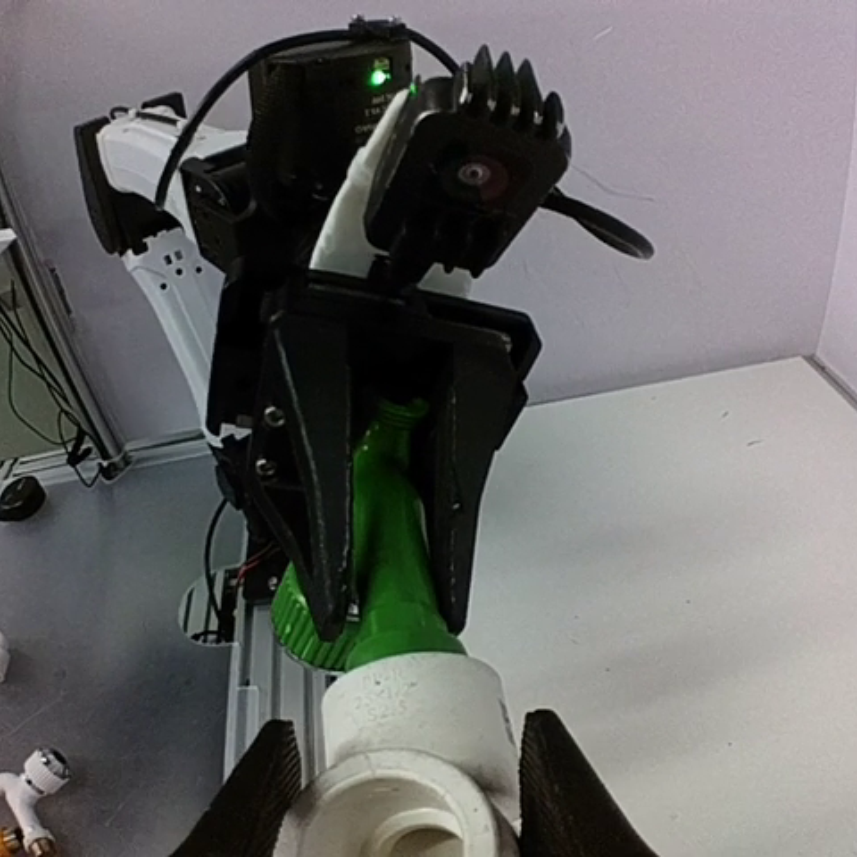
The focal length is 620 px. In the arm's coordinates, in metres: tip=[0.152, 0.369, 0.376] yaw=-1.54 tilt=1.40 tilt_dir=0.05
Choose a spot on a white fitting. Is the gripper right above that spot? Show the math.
White fitting: at (407, 731)
Where the gripper would land: (427, 743)
Error right in the image ≈ -0.003 m
Error up in the image ≈ 0.003 m
Image right, in the arm's axes = (cos(yaw), sin(yaw)) = (cos(-1.54), sin(-1.54)) = (0.031, -1.000)
Image up, in the arm's axes = (-sin(yaw), cos(yaw)) = (1.000, 0.031)
Move = error right × image right + error up × image up = -0.003 × (0.031, -1.000) + 0.003 × (1.000, 0.031) = (0.003, 0.003) m
Target = tip + move = (0.152, 0.369) + (0.003, 0.003) = (0.155, 0.372) m
Distance to move = √(0.003² + 0.003²) = 0.004 m
Lined up (within 0.02 m)? 0.004 < 0.02, so yes
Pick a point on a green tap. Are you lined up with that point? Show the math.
Green tap: at (390, 538)
Where the gripper would land: (427, 743)
Error right in the image ≈ -0.008 m
Error up in the image ≈ 0.057 m
Image right, in the arm's axes = (cos(yaw), sin(yaw)) = (cos(-1.54), sin(-1.54)) = (0.031, -1.000)
Image up, in the arm's axes = (-sin(yaw), cos(yaw)) = (1.000, 0.031)
Move = error right × image right + error up × image up = -0.008 × (0.031, -1.000) + 0.057 × (1.000, 0.031) = (0.057, 0.010) m
Target = tip + move = (0.152, 0.369) + (0.057, 0.010) = (0.209, 0.379) m
Distance to move = √(0.057² + 0.010²) = 0.058 m
Lined up (within 0.02 m)? 0.058 ≥ 0.02, so no
